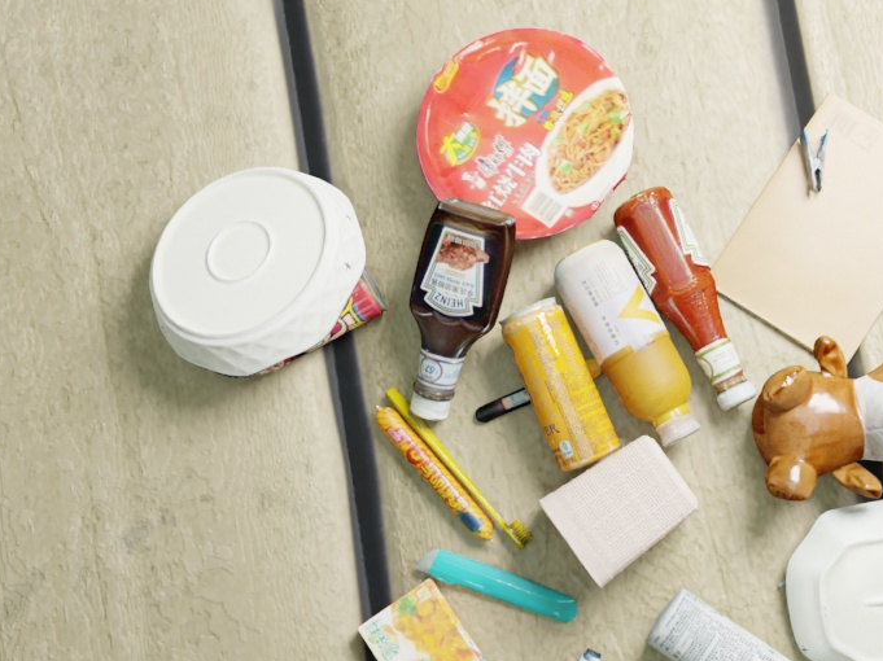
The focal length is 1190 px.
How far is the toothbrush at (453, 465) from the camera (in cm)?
108.0
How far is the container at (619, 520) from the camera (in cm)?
103.0
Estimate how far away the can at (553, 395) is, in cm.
104.1
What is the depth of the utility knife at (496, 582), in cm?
106.9
